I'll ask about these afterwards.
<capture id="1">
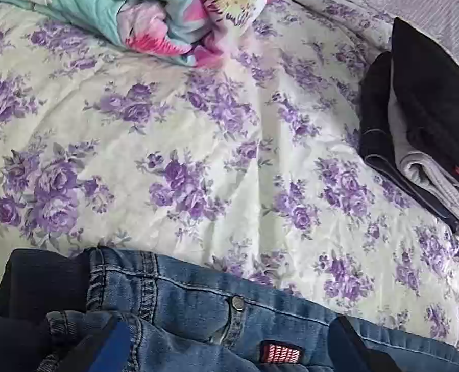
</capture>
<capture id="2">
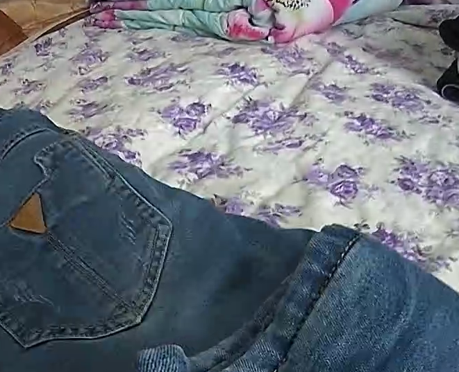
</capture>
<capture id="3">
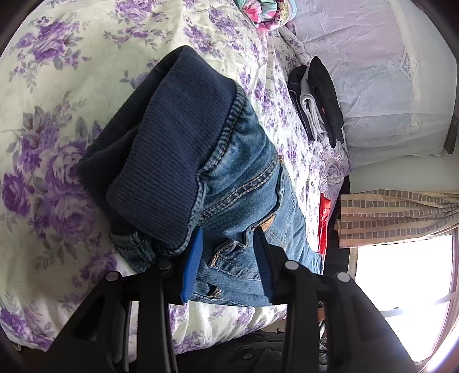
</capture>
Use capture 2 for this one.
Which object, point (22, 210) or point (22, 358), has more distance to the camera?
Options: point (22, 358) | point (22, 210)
point (22, 210)
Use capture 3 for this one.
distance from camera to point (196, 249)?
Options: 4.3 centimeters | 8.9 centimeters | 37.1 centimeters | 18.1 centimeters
8.9 centimeters
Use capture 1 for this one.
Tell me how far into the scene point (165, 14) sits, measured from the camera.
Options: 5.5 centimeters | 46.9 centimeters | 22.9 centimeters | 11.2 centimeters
22.9 centimeters
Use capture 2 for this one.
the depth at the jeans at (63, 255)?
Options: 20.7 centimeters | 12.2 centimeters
20.7 centimeters
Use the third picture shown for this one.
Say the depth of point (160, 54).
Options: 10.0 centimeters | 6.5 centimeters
10.0 centimeters
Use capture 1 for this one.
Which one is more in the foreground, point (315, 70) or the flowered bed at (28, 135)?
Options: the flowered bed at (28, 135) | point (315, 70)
the flowered bed at (28, 135)
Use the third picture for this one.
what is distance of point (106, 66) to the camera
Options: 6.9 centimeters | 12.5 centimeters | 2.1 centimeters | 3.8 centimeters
6.9 centimeters
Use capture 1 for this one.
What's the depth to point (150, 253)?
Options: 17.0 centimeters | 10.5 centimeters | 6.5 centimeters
17.0 centimeters
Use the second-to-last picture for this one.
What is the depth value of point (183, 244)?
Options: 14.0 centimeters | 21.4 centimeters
21.4 centimeters
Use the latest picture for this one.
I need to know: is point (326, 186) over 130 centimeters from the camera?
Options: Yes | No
No
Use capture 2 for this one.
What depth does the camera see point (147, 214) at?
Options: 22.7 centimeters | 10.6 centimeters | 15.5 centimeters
22.7 centimeters
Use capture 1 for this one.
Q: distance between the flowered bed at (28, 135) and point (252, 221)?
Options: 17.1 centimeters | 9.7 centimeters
17.1 centimeters
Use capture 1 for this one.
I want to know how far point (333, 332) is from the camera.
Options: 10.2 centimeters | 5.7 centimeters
10.2 centimeters
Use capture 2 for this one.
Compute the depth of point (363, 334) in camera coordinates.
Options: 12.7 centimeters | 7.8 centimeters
12.7 centimeters
